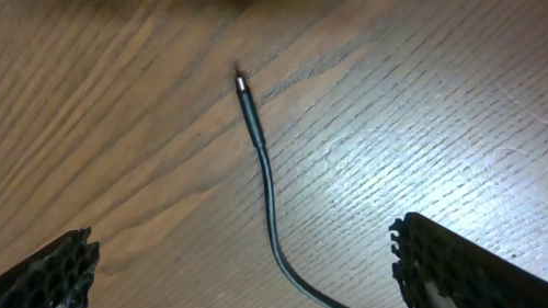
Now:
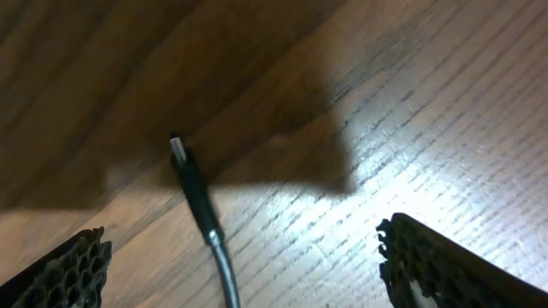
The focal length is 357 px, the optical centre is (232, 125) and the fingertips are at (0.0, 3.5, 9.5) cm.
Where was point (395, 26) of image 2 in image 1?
[378, 14]
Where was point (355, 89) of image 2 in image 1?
[352, 53]
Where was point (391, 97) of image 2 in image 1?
[376, 59]
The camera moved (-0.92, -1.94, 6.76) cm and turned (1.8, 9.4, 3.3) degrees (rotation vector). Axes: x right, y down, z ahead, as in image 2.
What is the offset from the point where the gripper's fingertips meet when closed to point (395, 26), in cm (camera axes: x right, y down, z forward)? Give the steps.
Match in image 1: (378, 14)
Lens distortion: small
Corrected for the turn = (378, 14) rotated by (-1.8, -9.4, -3.3) degrees = (307, 25)
Parallax in x = 307 − 395 = -88 px
Pixels from centre = 307 − 232 = 75 px
Depth = (focal length × move right − pixels from centre × move ahead) / parallax = (357 × (-0.92) − 75 × 6.76) / (-88) = (-328.44 − 507) / (-88) = -835.44 / (-88) = 9.5 cm
Right of the camera = (x − centre x) × depth / focal length = (395 − 232) × 9.5 / 357 = 4.3 cm
Down from the camera = (y − centre y) × depth / focal length = (26 − 125) × 9.5 / 357 = -2.6 cm
From the fingertips = (right, down, depth) − fingertips = (4.3, -2.6, 9.5) − (0.0, 3.5, 9.5) = (4.3, -6.1, 0.0) cm
Is that point where the fingertips would close? no
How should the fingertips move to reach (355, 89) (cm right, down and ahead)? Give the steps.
Match in image 1: (352, 53)
Lens distortion: small
Corrected for the turn = (352, 53) rotated by (-1.8, -9.4, -3.3) degrees = (285, 62)
Parallax in x = 285 − 355 = -70 px
Pixels from centre = 285 − 232 = 53 px
Depth = (focal length × move right − pixels from centre × move ahead) / parallax = (357 × (-0.92) − 53 × 6.76) / (-70) = (-328.44 − 358.28) / (-70) = -686.72 / (-70) = 9.8 cm
Right of the camera = (x − centre x) × depth / focal length = (355 − 232) × 9.8 / 357 = 3.4 cm
Down from the camera = (y − centre y) × depth / focal length = (89 − 125) × 9.8 / 357 = -1.0 cm
From the fingertips = (right, down, depth) − fingertips = (3.4, -1.0, 9.8) − (0.0, 3.5, 9.5) = (3.4, -4.5, 0.3) cm
Is that point where the fingertips would close? no
